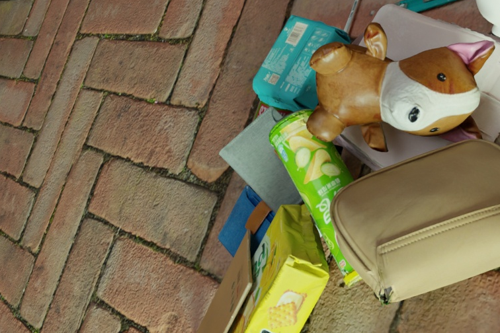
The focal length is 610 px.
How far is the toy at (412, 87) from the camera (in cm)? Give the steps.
Opposite edges: (310, 59), (488, 58)
Real span across the line of sight ≈ 19.8 cm
Span in the image = √((488 − 310)² + (59 − 58)²) = 178 px
Depth = focal length × real span ÷ span in the image = 610 × 19.8 ÷ 178 = 67.9 cm
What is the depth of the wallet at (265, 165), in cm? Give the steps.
Opposite edges: (239, 133), (301, 202)
Real span across the line of sight ≈ 12.8 cm
Span in the image = √((301 − 239)² + (202 − 133)²) = 93 px
Depth = focal length × real span ÷ span in the image = 610 × 12.8 ÷ 93 = 84.0 cm
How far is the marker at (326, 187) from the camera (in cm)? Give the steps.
Opposite edges: (323, 144), (334, 241)
Real span across the line of sight ≈ 13.2 cm
Span in the image = √((334 − 323)² + (241 − 144)²) = 98 px
Depth = focal length × real span ÷ span in the image = 610 × 13.2 ÷ 98 = 82.2 cm
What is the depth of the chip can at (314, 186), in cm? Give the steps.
Opposite edges: (277, 121), (360, 279)
Real span across the line of sight ≈ 21.9 cm
Span in the image = √((360 − 277)² + (279 − 121)²) = 178 px
Depth = focal length × real span ÷ span in the image = 610 × 21.9 ÷ 178 = 75.1 cm
